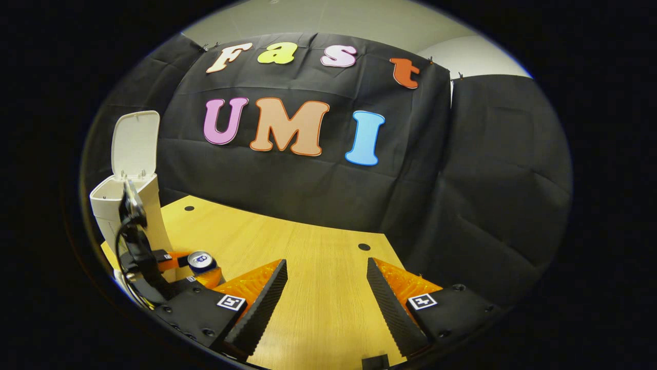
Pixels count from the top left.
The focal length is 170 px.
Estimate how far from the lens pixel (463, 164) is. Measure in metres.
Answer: About 0.619 meters.
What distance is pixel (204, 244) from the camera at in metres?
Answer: About 0.439 meters.
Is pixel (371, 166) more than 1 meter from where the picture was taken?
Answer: Nope.
